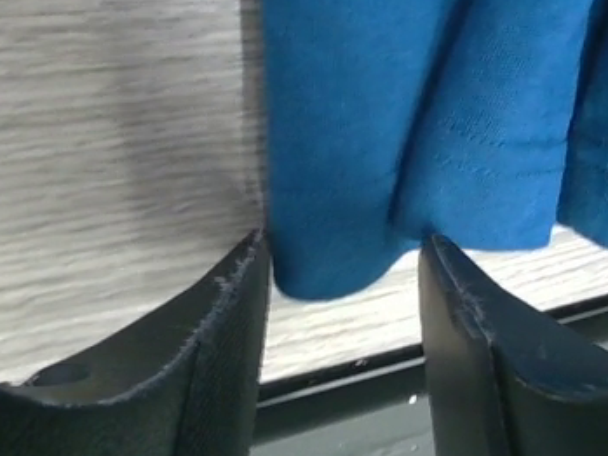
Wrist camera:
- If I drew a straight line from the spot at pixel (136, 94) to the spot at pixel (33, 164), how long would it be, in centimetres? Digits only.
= 2
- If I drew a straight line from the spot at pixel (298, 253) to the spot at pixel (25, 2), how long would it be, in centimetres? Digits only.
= 7
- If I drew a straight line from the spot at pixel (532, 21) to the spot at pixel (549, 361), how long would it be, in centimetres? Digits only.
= 8
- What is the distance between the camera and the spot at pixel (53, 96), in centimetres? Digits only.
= 12
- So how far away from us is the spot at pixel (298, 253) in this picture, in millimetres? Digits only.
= 152
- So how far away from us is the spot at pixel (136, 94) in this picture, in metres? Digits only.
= 0.13
